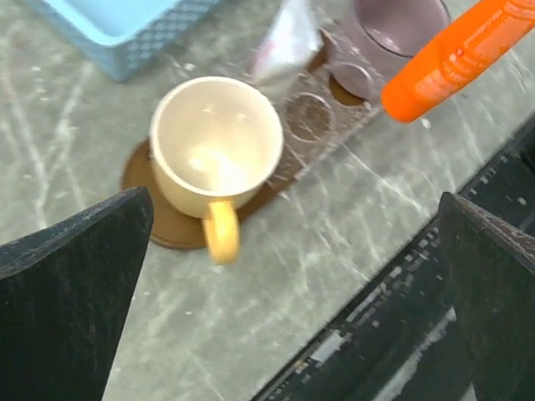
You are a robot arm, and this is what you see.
**Question:** In a camera frame with z pointing forward, is the z-offset from the yellow mug to the orange toothpaste tube positive or negative?
**Answer:** negative

**Question:** If the orange toothpaste tube slid a bit leftward in the camera's view, would the room between it and the gripper become larger or smaller?
**Answer:** smaller

**Question:** From the camera's view, would pushing the orange toothpaste tube on its left side make it slide toward the yellow mug?
**Answer:** no

**Question:** Cutting a taut straight cable from the camera to each object, which object, the orange toothpaste tube or the yellow mug, gets the longer cable?
**Answer:** the yellow mug

